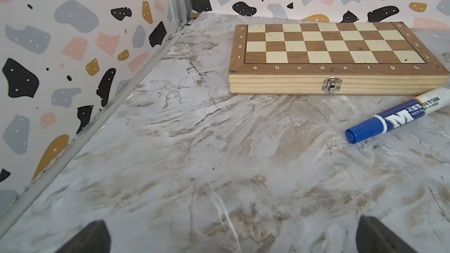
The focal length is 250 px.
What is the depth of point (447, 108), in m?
0.27
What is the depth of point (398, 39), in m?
0.32
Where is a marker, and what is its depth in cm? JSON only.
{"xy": [426, 103], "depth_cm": 25.0}
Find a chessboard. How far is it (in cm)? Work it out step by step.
Position in the image: (359, 58)
Edge pixels: (231, 58), (437, 58)
Size in pixels = 437 - 231 = 206 px
Real size: about 23.8 cm
Depth = focal length * real size / size in pixels = 250 * 23.8 / 206 = 28.9 cm
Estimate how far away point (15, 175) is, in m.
0.27
